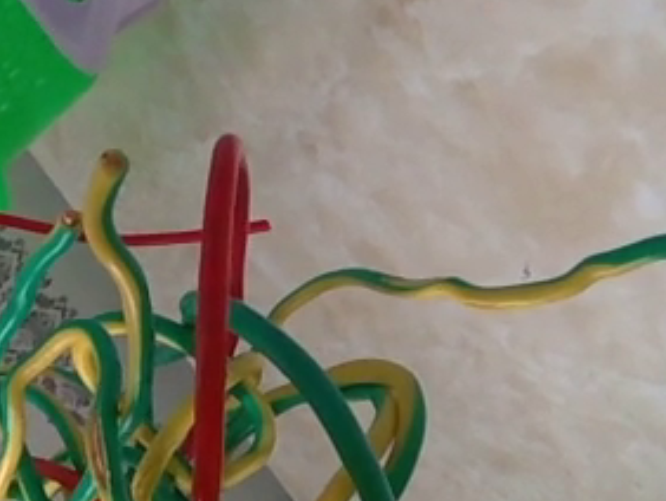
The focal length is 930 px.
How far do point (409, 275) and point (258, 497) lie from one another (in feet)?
1.437

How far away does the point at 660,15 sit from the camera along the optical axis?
228mm

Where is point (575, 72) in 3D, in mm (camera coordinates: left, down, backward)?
(-67, -49, -259)

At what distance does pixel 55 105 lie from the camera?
1.535 ft

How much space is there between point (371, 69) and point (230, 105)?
112mm

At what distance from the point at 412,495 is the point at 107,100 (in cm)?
28.5

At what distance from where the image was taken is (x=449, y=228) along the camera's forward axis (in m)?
0.349

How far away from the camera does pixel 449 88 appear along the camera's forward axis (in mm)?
301

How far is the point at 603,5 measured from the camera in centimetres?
23.8

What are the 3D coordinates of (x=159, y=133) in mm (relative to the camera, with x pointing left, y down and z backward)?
(95, -64, -499)

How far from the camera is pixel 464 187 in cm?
32.7

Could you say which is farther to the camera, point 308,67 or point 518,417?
point 518,417

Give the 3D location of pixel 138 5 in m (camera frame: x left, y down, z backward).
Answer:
(0.058, -0.073, -0.272)

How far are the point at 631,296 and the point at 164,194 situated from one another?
322mm

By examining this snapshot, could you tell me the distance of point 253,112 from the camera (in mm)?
409

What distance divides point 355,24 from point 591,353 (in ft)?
0.460

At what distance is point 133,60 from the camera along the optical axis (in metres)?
0.472

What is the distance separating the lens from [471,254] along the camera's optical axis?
1.143ft

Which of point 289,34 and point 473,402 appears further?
point 473,402

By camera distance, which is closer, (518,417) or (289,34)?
(289,34)

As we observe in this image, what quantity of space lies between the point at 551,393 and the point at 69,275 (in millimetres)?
503
